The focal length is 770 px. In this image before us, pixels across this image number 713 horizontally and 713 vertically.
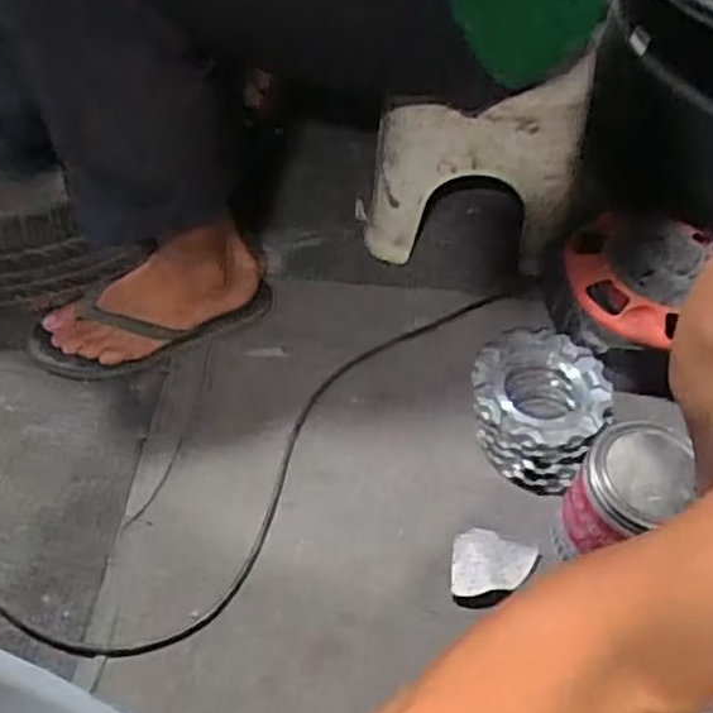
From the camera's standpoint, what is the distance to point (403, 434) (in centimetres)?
77.3

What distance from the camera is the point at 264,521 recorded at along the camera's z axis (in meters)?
0.70

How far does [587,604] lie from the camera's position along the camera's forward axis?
309 mm

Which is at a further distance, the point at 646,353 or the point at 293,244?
the point at 293,244

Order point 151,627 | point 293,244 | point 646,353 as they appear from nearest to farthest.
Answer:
1. point 151,627
2. point 646,353
3. point 293,244

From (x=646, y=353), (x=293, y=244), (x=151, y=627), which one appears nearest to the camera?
(x=151, y=627)

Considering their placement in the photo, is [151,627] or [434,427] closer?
[151,627]

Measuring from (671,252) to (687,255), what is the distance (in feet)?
0.05

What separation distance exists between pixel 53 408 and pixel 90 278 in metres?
0.14

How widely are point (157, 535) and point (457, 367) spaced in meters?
0.34

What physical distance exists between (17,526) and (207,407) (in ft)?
0.67

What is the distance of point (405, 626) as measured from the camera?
66.4 centimetres

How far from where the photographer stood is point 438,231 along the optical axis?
0.92 meters

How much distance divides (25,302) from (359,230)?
0.37 metres

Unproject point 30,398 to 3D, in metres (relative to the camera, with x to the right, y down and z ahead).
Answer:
(-0.325, 0.042, 0.761)

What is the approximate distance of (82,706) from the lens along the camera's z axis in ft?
1.57

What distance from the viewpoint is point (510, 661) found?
31.2 cm

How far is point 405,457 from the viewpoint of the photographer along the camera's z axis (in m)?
0.76

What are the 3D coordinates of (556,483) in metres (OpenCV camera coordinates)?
(0.188, 0.119, 0.727)

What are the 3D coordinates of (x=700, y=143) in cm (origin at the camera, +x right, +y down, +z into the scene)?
(36.0, -22.3, 80.1)

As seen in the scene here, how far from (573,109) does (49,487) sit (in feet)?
2.05

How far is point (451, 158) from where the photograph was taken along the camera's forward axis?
2.532 ft

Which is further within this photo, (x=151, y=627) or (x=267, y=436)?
(x=267, y=436)
